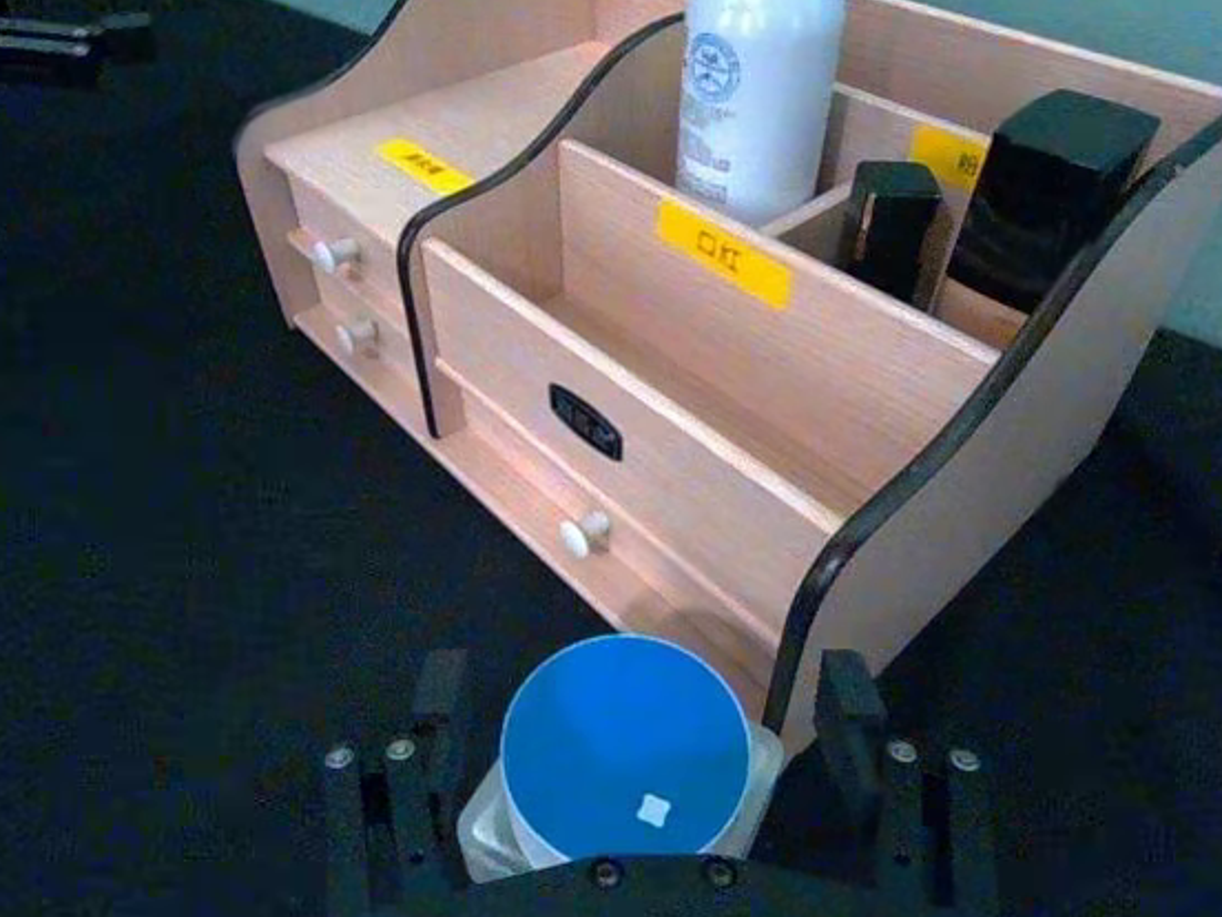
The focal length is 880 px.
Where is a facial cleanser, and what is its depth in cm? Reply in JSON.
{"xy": [764, 56], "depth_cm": 23.2}
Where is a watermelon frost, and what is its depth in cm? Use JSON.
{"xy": [629, 745], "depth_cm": 16.5}
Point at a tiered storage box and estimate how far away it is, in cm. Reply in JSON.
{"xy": [567, 335], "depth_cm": 23.3}
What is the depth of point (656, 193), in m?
0.263
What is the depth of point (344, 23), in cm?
68.4
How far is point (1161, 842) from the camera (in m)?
0.220
